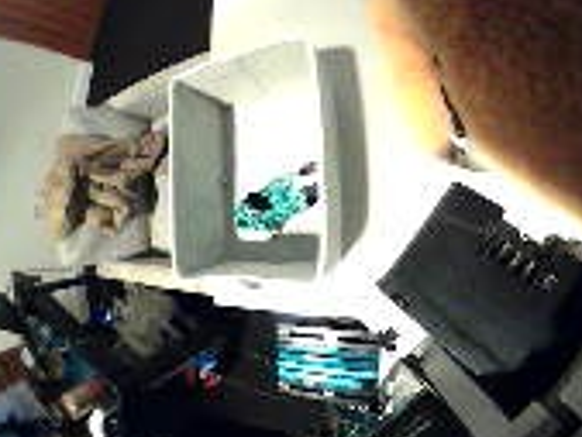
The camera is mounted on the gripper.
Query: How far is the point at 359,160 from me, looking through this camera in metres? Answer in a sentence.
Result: The camera sees the point at 359,160 at a depth of 0.44 metres.
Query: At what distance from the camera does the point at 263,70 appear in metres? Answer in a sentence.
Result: The picture puts the point at 263,70 at a depth of 0.39 metres.
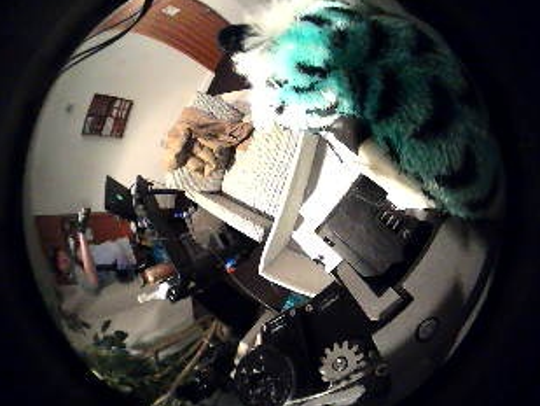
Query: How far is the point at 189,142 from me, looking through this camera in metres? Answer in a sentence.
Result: The camera sees the point at 189,142 at a depth of 0.59 metres.
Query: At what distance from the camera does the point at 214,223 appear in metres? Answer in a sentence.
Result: The picture puts the point at 214,223 at a depth of 0.98 metres.
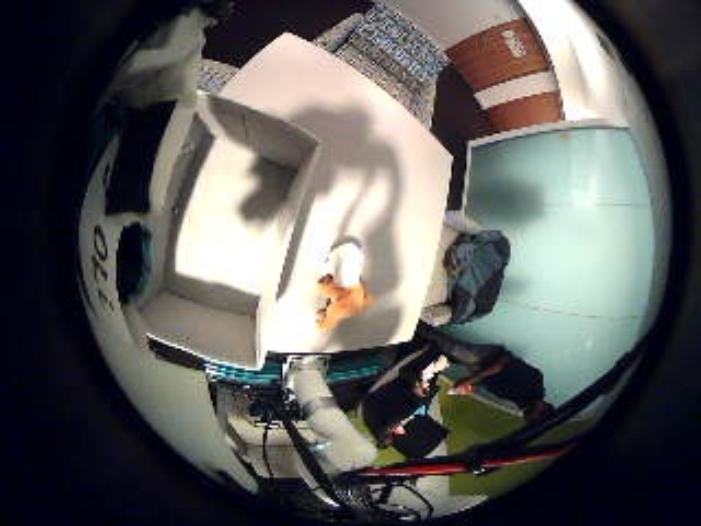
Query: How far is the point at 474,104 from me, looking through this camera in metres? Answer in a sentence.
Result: The camera sees the point at 474,104 at a depth of 3.13 metres.
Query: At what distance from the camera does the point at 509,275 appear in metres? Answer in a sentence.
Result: The picture puts the point at 509,275 at a depth of 1.49 metres.
